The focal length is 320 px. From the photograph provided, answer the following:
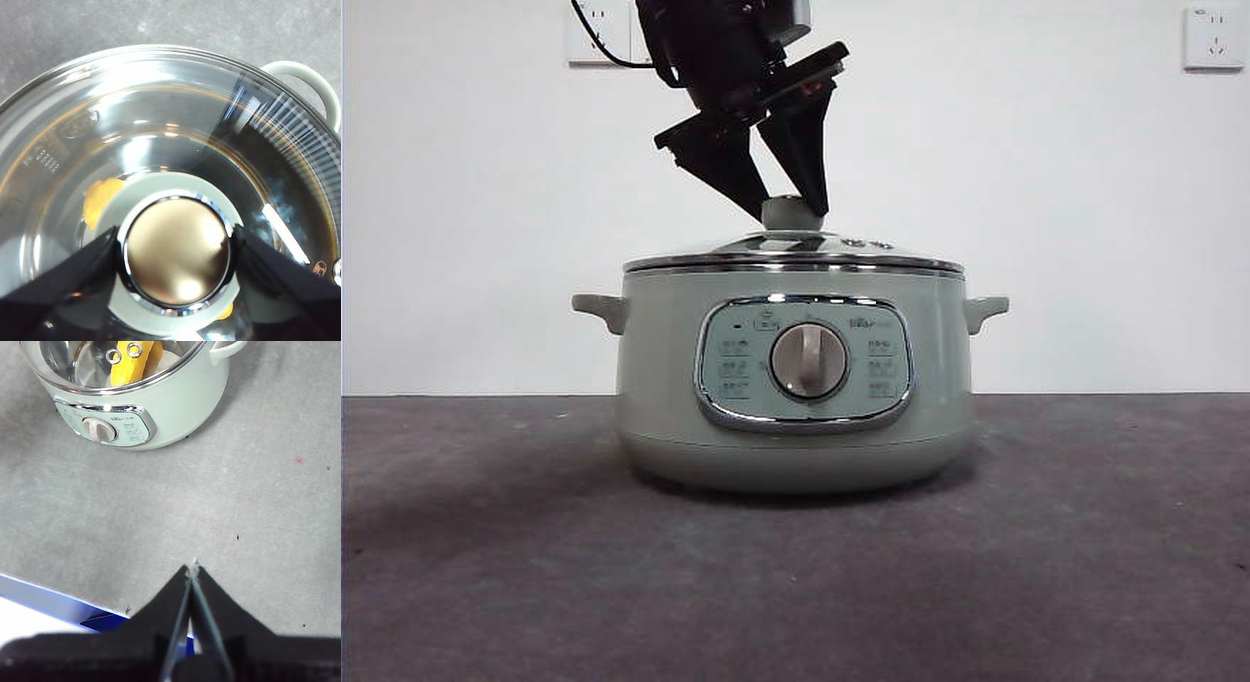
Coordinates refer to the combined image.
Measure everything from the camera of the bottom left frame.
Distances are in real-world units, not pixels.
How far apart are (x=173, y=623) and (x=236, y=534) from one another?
328 millimetres

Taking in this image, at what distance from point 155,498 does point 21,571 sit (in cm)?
20.1

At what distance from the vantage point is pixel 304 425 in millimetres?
429

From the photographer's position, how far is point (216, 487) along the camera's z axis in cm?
42.7

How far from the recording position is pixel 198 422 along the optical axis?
423 millimetres

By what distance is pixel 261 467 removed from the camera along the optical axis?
1.387 feet

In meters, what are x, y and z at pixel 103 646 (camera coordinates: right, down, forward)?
(-0.011, 0.023, 0.056)

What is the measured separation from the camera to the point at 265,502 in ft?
1.335

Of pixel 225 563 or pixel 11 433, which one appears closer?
pixel 225 563

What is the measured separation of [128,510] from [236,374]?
26.1cm

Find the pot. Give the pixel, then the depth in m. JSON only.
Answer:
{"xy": [174, 406], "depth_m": 0.373}

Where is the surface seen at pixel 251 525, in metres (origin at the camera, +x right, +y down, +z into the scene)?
(0.103, 0.018, 0.401)

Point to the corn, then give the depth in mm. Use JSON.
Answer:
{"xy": [128, 362], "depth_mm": 405}

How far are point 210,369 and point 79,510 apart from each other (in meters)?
0.252

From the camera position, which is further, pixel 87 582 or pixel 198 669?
pixel 87 582

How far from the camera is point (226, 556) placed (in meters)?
0.395

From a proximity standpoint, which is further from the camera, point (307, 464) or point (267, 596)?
point (307, 464)

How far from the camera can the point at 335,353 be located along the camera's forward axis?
454 millimetres

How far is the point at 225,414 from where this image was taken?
45.9cm
